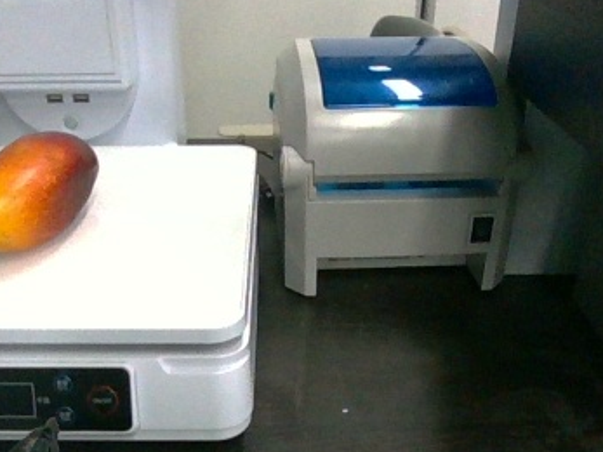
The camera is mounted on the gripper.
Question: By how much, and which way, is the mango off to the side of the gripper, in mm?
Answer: Left by 157 mm

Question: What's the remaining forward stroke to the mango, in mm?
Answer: 301 mm

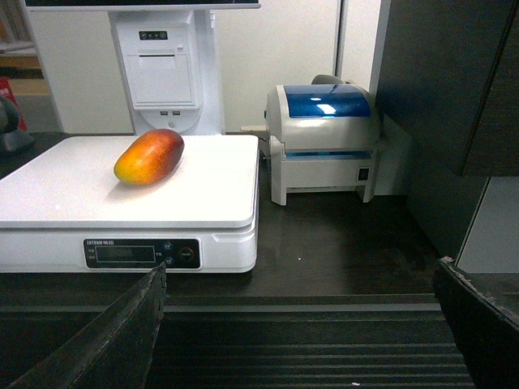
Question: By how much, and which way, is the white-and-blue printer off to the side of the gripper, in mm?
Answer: Right by 74 mm

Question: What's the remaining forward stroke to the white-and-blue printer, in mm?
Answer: 401 mm

